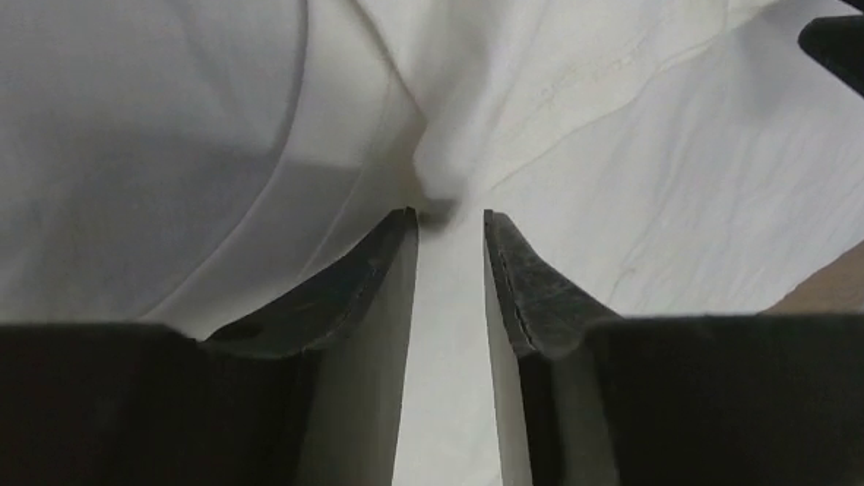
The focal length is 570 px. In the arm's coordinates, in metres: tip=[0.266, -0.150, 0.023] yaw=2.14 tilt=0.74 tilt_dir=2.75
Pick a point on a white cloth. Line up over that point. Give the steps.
White cloth: at (294, 19)
Spot straight below the gripper: (426, 203)
Offset right in the image ≈ -0.028 m
Offset up in the image ≈ 0.056 m
Image right, in the arm's axes = (cos(yaw), sin(yaw)) = (cos(2.14), sin(2.14)) = (-0.539, 0.842)
Image up, in the arm's axes = (-sin(yaw), cos(yaw)) = (-0.842, -0.539)
Move = offset right × image right + offset up × image up = -0.028 × (-0.539, 0.842) + 0.056 × (-0.842, -0.539) = (-0.032, -0.054) m
Target = tip + move = (0.266, -0.150) + (-0.032, -0.054) = (0.234, -0.204) m
Distance to move = √((-0.032)² + (-0.054)²) = 0.063 m
Lined up already (within 0.02 m)? 0.063 ≥ 0.02, so no
